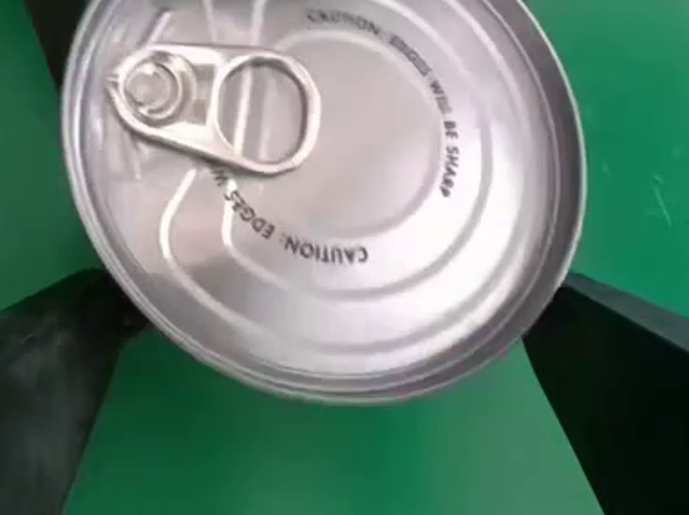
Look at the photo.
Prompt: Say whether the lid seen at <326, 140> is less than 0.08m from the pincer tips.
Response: yes

